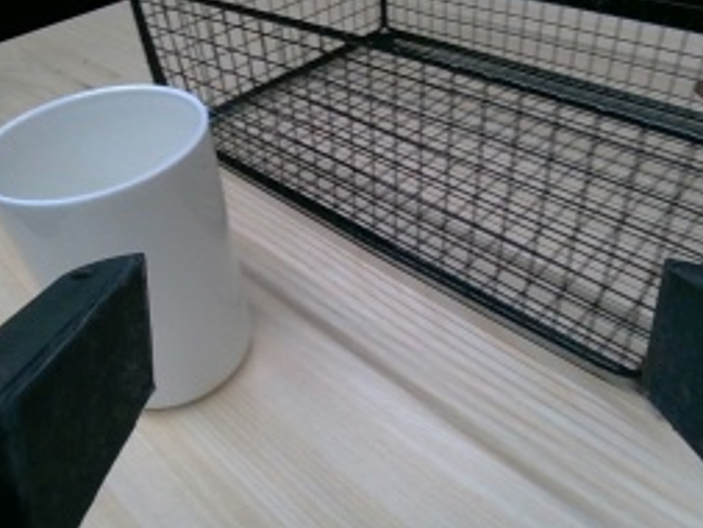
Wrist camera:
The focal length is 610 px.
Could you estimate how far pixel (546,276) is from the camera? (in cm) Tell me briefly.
Looking through the camera, pixel (546,276) is about 26.6 cm away.
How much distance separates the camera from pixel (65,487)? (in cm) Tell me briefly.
The camera is separated from pixel (65,487) by 6.9 cm.
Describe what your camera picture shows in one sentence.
A plain white cup stands beside a black wire mesh basket on a light wooden surface, with two dark gripper fingers at the edges of the view.
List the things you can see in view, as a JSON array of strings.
["white cup", "black wire mesh basket", "light wooden surface", "dark gripper fingers"]
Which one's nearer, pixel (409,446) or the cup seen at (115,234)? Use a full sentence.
When pixel (409,446) and the cup seen at (115,234) are compared by distance to the camera, the closer is the cup seen at (115,234).
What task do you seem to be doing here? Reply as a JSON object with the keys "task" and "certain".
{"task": "possibly picking up the white cup to put it in the wire basket, or having just set it down beside it", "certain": false}
